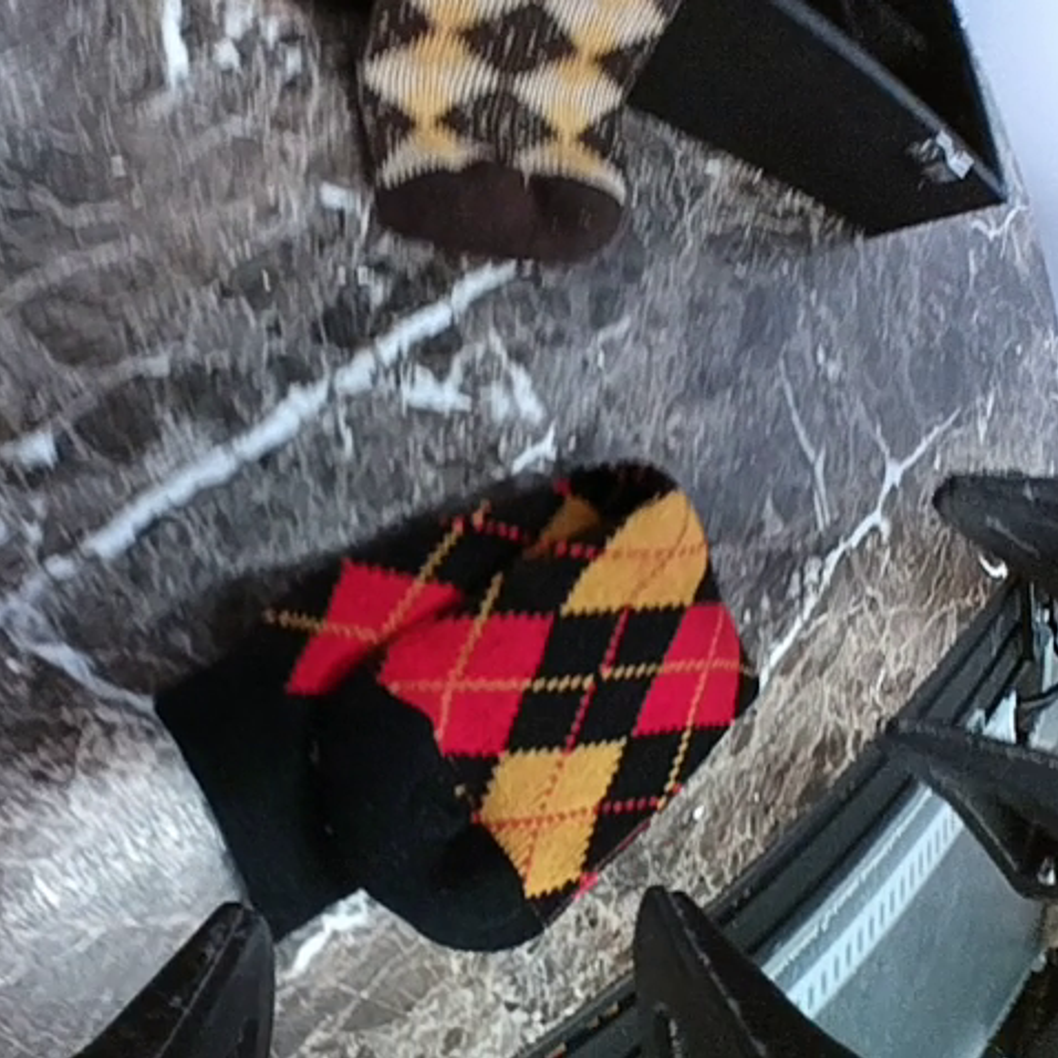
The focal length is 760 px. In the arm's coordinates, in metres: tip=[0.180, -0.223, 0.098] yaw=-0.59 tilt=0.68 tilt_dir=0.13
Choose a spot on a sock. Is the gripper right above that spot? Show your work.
Sock: at (512, 673)
Where the gripper would land: (278, 790)
Error right in the image: about 0.055 m
Error up in the image: about 0.021 m
Image right, in the arm's axes = (cos(yaw), sin(yaw)) = (cos(-0.59), sin(-0.59)) = (0.831, -0.556)
Image up, in the arm's axes = (-sin(yaw), cos(yaw)) = (0.556, 0.831)
Move = error right * image right + error up * image up = 0.055 * (0.831, -0.556) + 0.021 * (0.556, 0.831) = (0.057, -0.013) m
New position = tip + move = (0.180, -0.223) + (0.057, -0.013) = (0.237, -0.236) m
Length of the move = sqrt(0.057^2 + (-0.013)^2) = 0.058 m
Lined up (within 0.02 m)? 0.058 >= 0.02, so no
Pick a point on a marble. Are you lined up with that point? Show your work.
Marble: at (98, 359)
Where the gripper would land: (278, 790)
Error right in the image: about -0.036 m
Error up in the image: about 0.093 m
Image right, in the arm's axes = (cos(yaw), sin(yaw)) = (cos(-0.59), sin(-0.59)) = (0.831, -0.556)
Image up, in the arm's axes = (-sin(yaw), cos(yaw)) = (0.556, 0.831)
Move = error right * image right + error up * image up = -0.036 * (0.831, -0.556) + 0.093 * (0.556, 0.831) = (0.022, 0.097) m
New position = tip + move = (0.180, -0.223) + (0.022, 0.097) = (0.202, -0.126) m
Length of the move = sqrt(0.022^2 + 0.097^2) = 0.099 m
Lined up (within 0.02 m)? 0.099 >= 0.02, so no
